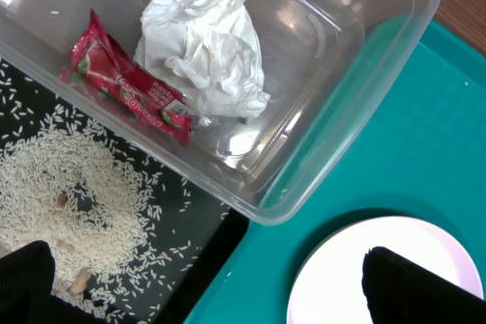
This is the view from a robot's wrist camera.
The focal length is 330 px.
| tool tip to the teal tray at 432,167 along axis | 0.20 meters. |
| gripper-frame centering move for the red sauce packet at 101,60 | 0.08 meters to the left, 0.02 meters up. |
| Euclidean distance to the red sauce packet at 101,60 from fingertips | 0.20 meters. |
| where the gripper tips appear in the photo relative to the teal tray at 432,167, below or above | Below. |
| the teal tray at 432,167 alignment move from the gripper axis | 0.21 meters to the right, 0.08 meters down. |
